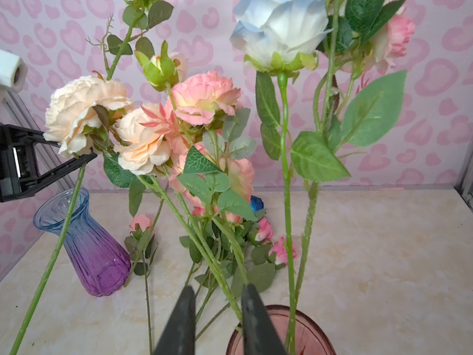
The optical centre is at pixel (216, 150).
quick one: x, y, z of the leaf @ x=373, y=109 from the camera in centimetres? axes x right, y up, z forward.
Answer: [11.0, 3.1, 17.5]
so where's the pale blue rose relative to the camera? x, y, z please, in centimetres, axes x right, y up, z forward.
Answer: [4.4, 8.8, 16.7]
